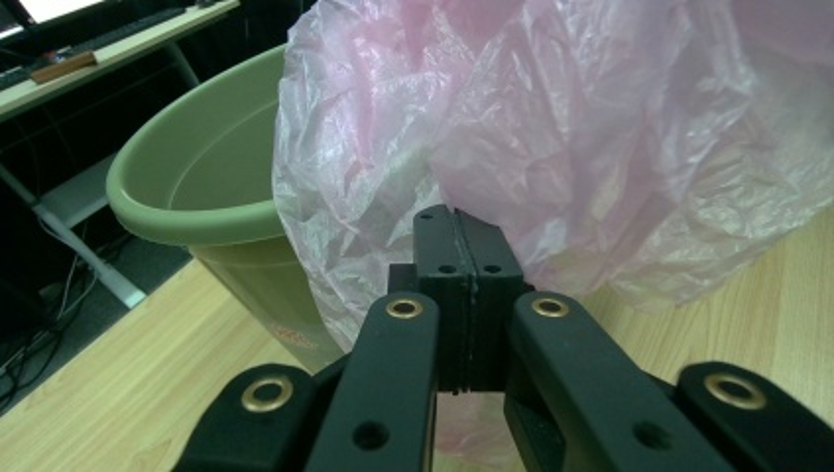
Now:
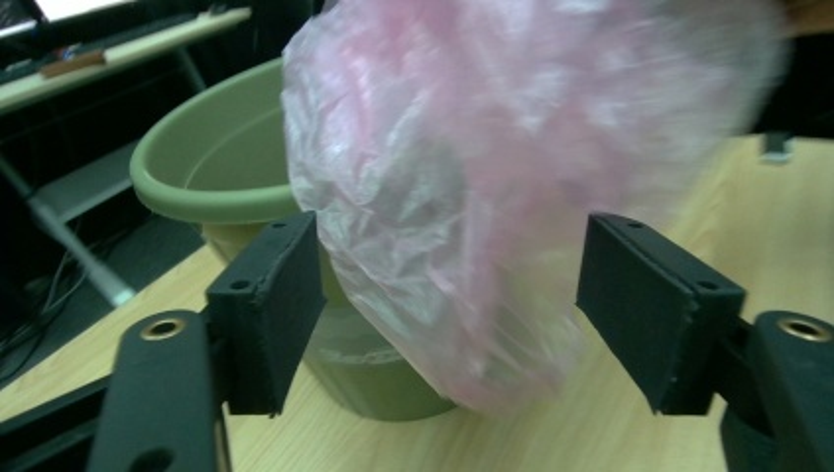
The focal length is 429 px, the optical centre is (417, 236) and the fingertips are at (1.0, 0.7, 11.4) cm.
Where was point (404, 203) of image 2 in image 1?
[397, 223]
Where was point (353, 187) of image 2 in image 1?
[340, 201]
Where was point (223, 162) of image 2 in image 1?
[210, 171]
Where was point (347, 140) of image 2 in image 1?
[342, 144]
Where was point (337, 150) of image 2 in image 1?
[329, 155]
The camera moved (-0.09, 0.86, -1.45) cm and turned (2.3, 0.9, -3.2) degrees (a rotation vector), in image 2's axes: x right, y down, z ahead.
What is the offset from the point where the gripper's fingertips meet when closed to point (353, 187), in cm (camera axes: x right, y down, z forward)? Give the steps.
Same point in image 1: (340, 201)
Lens distortion: small
With the camera's turn undone = (340, 201) rotated by (-2.3, -0.9, 3.2) degrees = (335, 214)
Parallax in y = 214 - 187 = 27 px
Pixels from centre = 214 - 236 = -22 px
Depth = (focal length * move down - pixels from centre * move ahead) / parallax = (429 * 0.86 - (-22) * (-1.45)) / 27 = (368.94 - 31.9) / 27 = 337.04 / 27 = 12.5 cm
Right of the camera = (x - centre x) * depth / focal length = (353 - 417) * 12.5 / 429 = -1.9 cm
Down from the camera = (y - centre y) * depth / focal length = (187 - 236) * 12.5 / 429 = -1.4 cm
From the fingertips = (right, down, depth) - fingertips = (-1.9, -1.4, 12.5) - (1.0, 0.7, 11.4) = (-2.9, -2.1, 1.1) cm
Between the fingers? no
